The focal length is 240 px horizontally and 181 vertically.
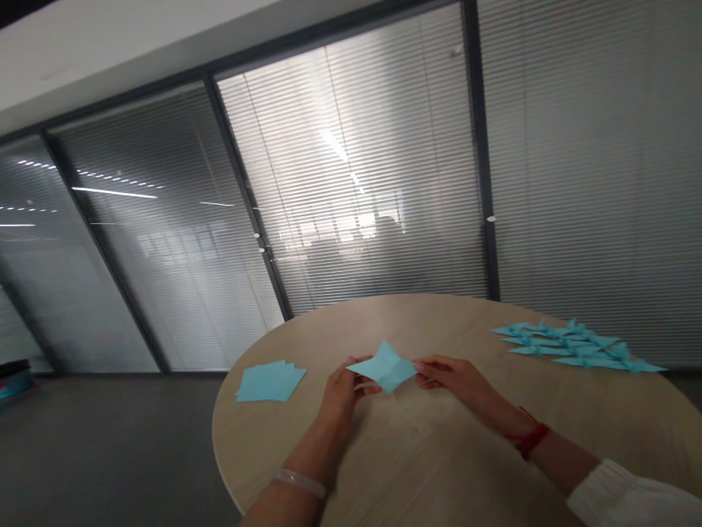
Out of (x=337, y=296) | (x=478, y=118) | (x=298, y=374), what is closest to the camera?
(x=298, y=374)

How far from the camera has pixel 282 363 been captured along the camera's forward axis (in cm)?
58.1

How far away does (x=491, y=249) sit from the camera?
1139 mm

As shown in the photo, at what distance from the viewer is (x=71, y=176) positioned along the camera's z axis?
1.293 metres

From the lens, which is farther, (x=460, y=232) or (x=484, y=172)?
(x=460, y=232)

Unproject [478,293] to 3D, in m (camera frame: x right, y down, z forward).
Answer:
(0.632, 0.199, 1.232)

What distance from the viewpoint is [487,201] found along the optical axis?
42.62 inches

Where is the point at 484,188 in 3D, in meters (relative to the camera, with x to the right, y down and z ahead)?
(0.572, -0.429, 1.064)

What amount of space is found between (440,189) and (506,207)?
0.302 m

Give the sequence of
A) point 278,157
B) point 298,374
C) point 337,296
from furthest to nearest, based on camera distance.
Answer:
point 337,296
point 278,157
point 298,374

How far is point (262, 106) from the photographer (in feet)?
3.427

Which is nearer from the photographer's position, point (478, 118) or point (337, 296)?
point (478, 118)

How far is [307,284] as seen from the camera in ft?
4.488

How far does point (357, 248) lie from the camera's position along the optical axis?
1.257m

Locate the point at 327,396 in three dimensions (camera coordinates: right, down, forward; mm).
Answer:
(-36, 261, 346)

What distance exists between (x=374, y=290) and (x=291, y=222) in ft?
2.212

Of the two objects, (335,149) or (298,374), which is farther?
(335,149)

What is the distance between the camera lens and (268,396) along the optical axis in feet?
1.527

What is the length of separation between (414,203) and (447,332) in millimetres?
828

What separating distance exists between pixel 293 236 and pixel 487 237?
3.118ft

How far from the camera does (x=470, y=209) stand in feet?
3.710

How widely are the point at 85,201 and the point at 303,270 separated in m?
1.512

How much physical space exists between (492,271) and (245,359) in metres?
1.137
